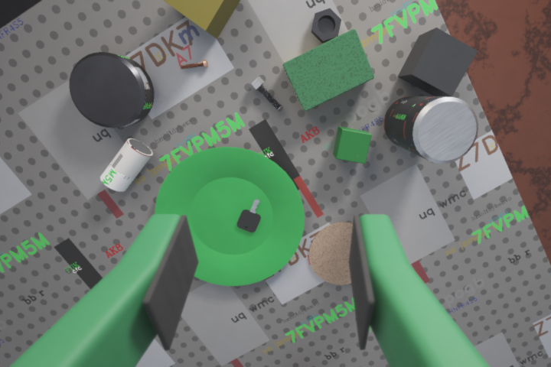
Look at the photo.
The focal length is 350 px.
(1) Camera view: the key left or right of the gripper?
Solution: Left
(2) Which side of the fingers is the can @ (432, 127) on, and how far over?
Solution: 0.132 m to the right
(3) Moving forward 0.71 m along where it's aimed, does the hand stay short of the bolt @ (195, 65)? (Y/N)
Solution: N
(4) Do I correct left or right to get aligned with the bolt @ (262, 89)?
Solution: Left
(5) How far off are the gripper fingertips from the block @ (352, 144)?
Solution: Approx. 0.333 m
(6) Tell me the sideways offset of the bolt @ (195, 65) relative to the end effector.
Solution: 0.126 m to the left
